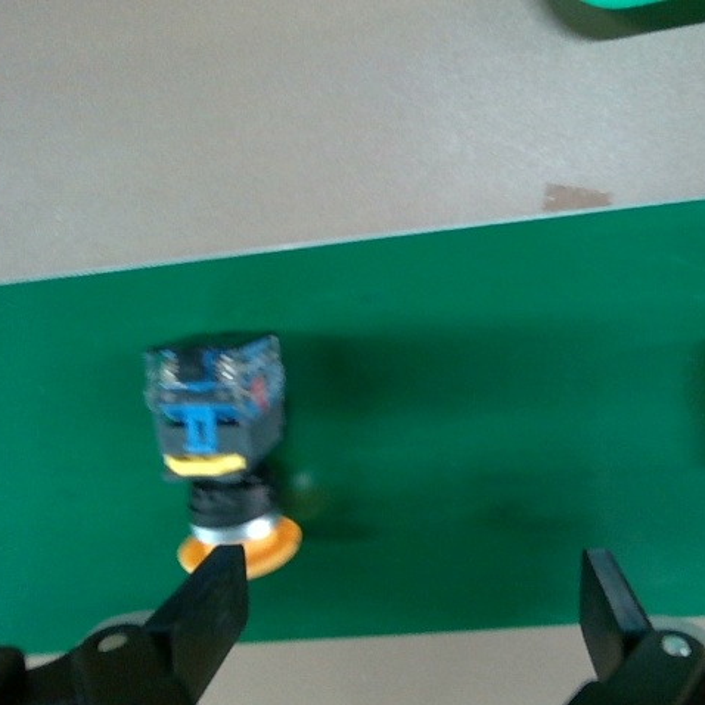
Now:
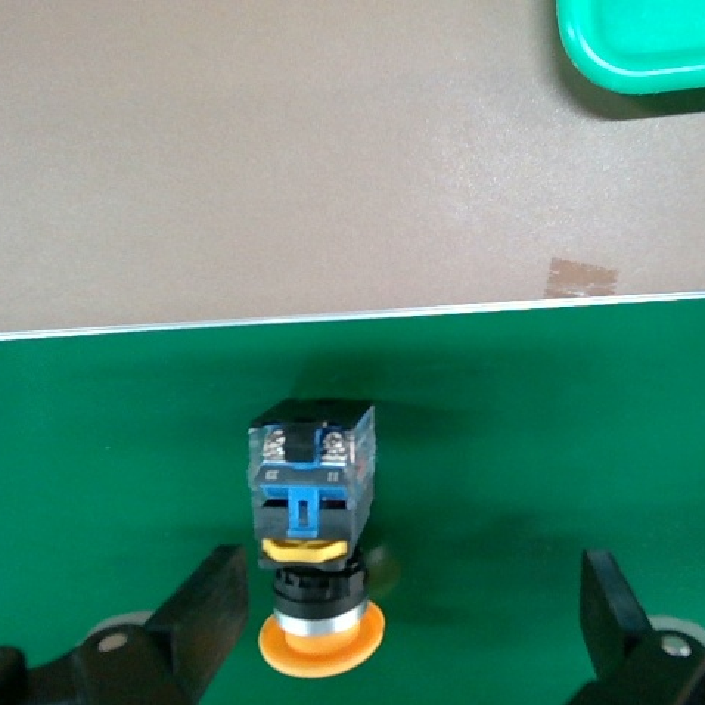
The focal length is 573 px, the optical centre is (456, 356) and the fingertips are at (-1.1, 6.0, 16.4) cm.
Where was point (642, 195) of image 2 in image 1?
[633, 115]
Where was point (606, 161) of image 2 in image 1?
[596, 82]
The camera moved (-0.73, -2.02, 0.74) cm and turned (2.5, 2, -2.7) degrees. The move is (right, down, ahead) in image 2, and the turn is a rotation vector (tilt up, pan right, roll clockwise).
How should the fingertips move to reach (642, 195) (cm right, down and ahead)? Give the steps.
Match in image 1: (633, 115)
Lens distortion: small
Corrected for the turn = (633, 115) rotated by (-2.5, -2, 2.7) degrees = (619, 154)
Disparity in y = 154 - 195 = -41 px
Pixels from centre = 154 - 356 = -202 px
Depth = (focal length · move down - pixels from centre · move ahead) / disparity = (573 · (-2.02) - (-202) · 0.74) / (-41) = (-1157.46 - (-149.48)) / (-41) = -1007.98 / (-41) = 24.6 cm
Right of the camera = (x - centre x) · depth / focal length = (642 - 456) · 24.6 / 573 = 8.0 cm
Down from the camera = (y - centre y) · depth / focal length = (195 - 356) · 24.6 / 573 = -6.9 cm
Offset = (right, down, depth) - fingertips = (8.0, -6.9, 24.6) - (-1.1, 6.0, 16.4) = (9.1, -12.9, 8.2) cm
Between the fingers? no
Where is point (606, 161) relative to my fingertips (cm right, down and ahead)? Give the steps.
Match in image 1: (596, 82)
Lens distortion: small
Corrected for the turn = (596, 82) rotated by (-2.5, -2, 2.7) degrees = (584, 120)
Disparity in y = 120 - 161 = -41 px
Pixels from centre = 120 - 356 = -236 px
Depth = (focal length · move down - pixels from centre · move ahead) / disparity = (573 · (-2.02) - (-236) · 0.74) / (-41) = (-1157.46 - (-174.64)) / (-41) = -982.82 / (-41) = 24.0 cm
Right of the camera = (x - centre x) · depth / focal length = (606 - 456) · 24.0 / 573 = 6.3 cm
Down from the camera = (y - centre y) · depth / focal length = (161 - 356) · 24.0 / 573 = -8.2 cm
Offset = (right, down, depth) - fingertips = (6.3, -8.2, 24.0) - (-1.1, 6.0, 16.4) = (7.4, -14.2, 7.6) cm
Between the fingers? no
